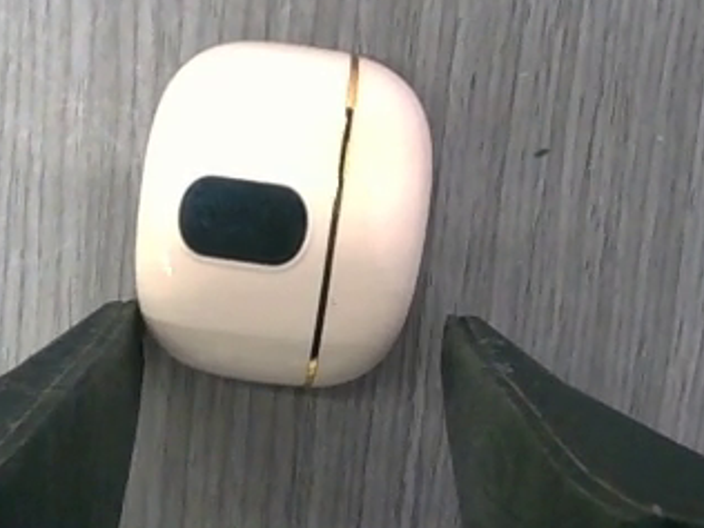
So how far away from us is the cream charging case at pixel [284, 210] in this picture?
12 centimeters.
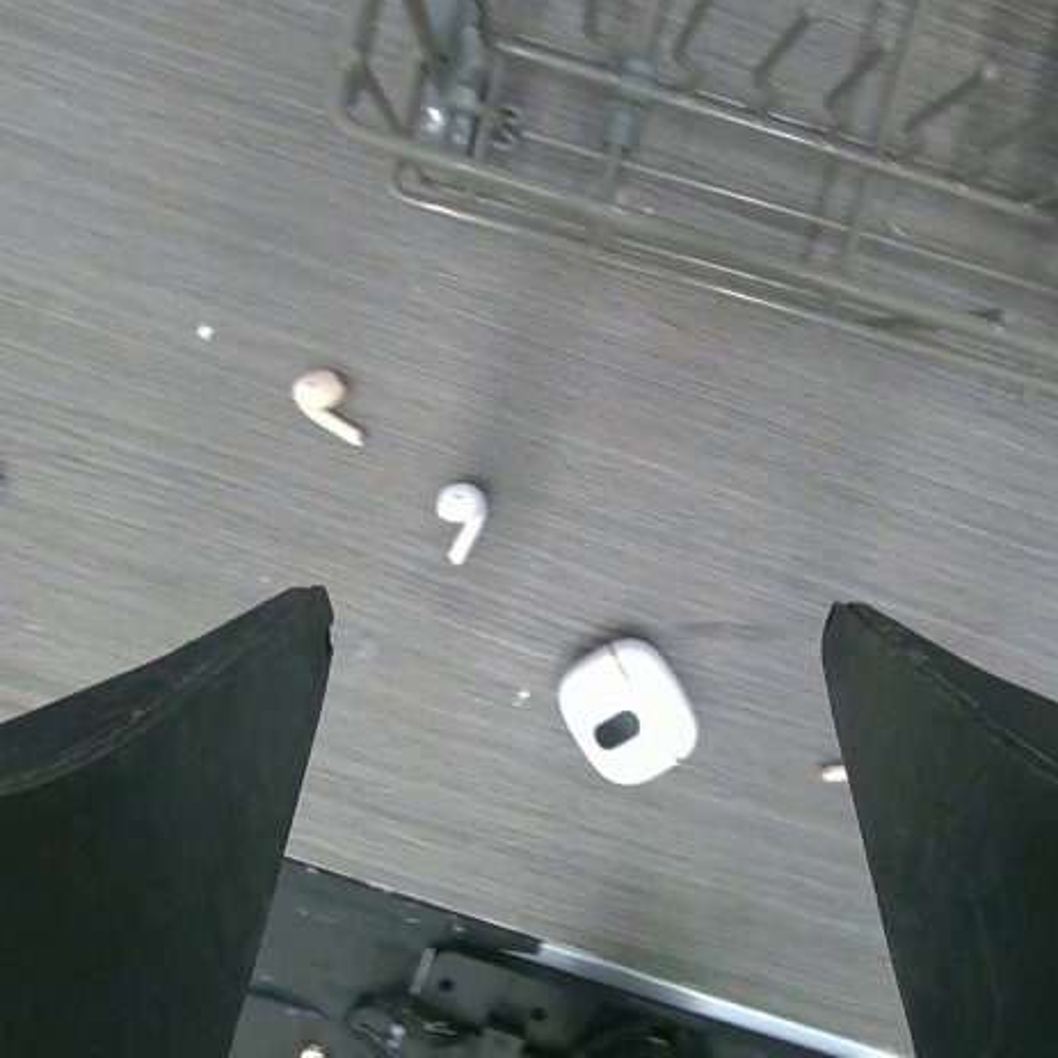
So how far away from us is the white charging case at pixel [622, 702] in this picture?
33 centimeters.
